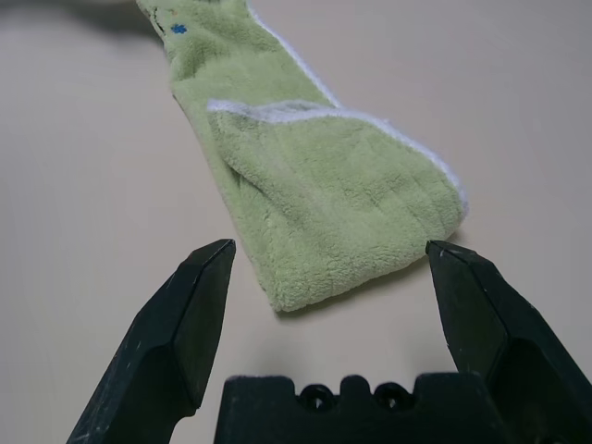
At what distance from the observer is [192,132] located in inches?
11.37

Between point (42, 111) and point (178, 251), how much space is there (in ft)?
0.592

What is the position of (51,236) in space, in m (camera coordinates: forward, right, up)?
(0.222, -0.147, -0.007)

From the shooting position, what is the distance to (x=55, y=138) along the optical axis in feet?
0.890

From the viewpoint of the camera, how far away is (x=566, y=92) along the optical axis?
0.323 m

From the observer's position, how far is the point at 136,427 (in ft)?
0.227

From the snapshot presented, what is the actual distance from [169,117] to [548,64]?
0.357 m

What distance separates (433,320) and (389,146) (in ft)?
0.350

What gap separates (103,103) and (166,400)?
291 millimetres

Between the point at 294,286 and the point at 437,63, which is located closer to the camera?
the point at 294,286

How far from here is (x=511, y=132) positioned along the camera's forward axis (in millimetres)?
292

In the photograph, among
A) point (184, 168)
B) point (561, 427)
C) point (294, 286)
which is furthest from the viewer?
point (184, 168)

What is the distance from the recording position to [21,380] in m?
0.174

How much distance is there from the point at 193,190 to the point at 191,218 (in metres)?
0.025

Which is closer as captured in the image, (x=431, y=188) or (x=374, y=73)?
(x=431, y=188)

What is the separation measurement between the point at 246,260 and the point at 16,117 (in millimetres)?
223

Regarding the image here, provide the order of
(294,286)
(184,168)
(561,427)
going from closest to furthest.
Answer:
(561,427) → (294,286) → (184,168)

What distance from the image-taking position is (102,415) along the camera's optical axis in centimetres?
6.3

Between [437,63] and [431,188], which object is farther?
[437,63]

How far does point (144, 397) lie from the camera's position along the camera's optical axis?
7.3 centimetres

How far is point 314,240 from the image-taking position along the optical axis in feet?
0.632

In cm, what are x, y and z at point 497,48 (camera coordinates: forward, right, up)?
(35.6, 20.5, 17.5)

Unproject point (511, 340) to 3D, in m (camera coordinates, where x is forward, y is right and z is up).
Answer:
(0.077, 0.047, -0.025)
